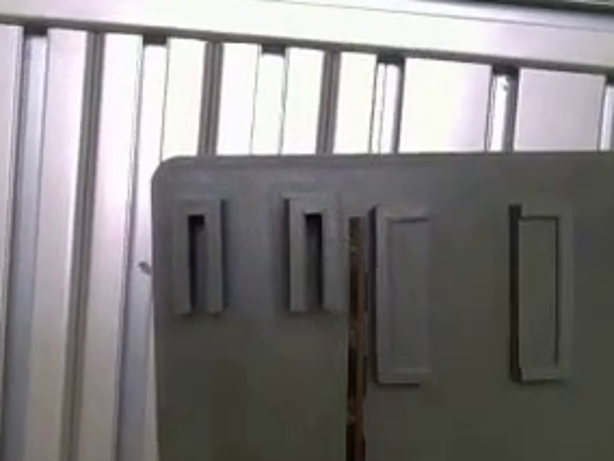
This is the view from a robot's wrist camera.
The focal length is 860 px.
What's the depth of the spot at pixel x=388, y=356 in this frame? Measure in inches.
About 11.0 inches from the camera.

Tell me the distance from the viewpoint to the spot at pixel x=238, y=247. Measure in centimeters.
The camera is 28.2 centimeters from the spot at pixel x=238, y=247.

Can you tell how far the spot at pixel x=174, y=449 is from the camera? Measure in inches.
The camera is 11.1 inches from the spot at pixel x=174, y=449.

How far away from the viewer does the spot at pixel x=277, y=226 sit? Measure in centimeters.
Its depth is about 28.3 centimeters.

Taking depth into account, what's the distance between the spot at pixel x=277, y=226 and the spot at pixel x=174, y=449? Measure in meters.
The distance is about 0.082 meters.

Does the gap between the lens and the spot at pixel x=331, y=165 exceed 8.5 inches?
Yes.

